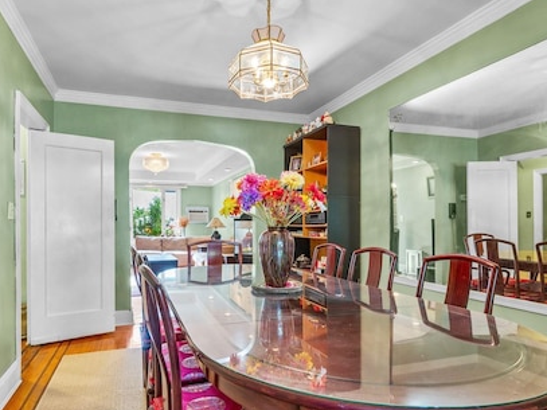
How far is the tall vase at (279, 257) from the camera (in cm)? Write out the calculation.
Opposite edges: (276, 227), (276, 288)
Real size ≈ 31.5 cm
Apparent size = 288 - 227 = 61 px
Focal length ≈ 370 px
Depth = focal length × real size / apparent size = 370 × 31.5 / 61 = 191.1 cm
